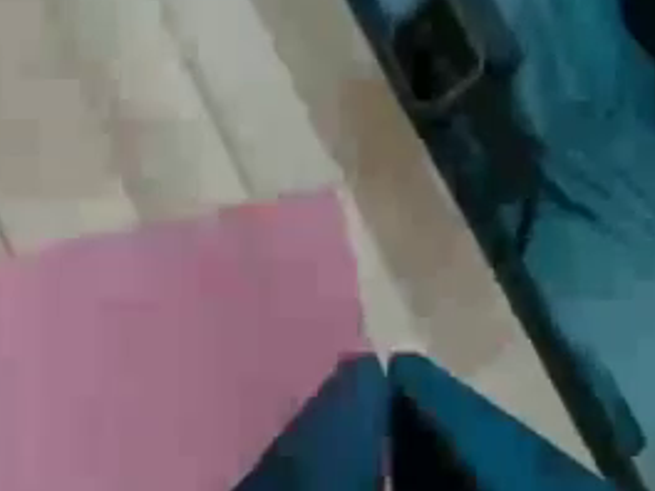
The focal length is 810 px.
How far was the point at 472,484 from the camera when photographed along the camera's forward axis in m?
0.070

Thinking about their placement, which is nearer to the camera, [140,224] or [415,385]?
[415,385]

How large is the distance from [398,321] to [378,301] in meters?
0.011

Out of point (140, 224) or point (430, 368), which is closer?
point (430, 368)

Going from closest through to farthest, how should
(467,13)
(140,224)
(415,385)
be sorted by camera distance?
(415,385), (140,224), (467,13)

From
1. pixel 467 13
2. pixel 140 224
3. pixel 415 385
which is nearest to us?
pixel 415 385

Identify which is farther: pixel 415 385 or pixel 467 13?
pixel 467 13

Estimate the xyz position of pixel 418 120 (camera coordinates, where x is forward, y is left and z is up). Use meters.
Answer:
(0.364, -0.041, 0.056)

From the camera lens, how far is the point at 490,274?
34.7 cm

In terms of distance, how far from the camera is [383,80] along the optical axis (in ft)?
1.206

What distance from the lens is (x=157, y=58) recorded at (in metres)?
0.319

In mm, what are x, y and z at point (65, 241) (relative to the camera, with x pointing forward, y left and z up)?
(269, 88, 1)

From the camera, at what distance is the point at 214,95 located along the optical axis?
0.324 m

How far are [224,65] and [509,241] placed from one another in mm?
146

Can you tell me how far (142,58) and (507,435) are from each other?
269 mm

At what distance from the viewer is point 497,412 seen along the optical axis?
0.284 feet

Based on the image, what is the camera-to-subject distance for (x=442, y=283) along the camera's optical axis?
13.12 inches

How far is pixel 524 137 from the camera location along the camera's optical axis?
34.9 centimetres

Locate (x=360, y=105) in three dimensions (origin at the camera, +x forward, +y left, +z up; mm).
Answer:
(355, -15, 62)

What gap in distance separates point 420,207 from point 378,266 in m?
0.039

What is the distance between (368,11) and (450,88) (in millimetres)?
70

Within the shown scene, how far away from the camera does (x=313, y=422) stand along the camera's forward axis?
0.267 feet

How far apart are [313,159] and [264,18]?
7.2cm
